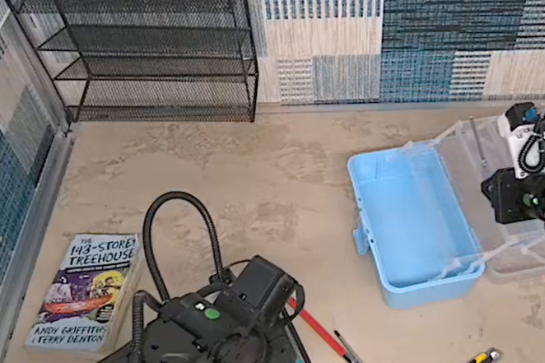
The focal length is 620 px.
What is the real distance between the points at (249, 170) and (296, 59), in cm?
23.2
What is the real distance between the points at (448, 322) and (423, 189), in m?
0.25
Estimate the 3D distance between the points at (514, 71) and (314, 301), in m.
0.61
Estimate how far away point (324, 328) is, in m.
0.94
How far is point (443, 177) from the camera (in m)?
1.04
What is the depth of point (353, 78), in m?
1.23
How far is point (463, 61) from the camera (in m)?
1.20
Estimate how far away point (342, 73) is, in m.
1.22
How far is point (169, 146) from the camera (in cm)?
118.1
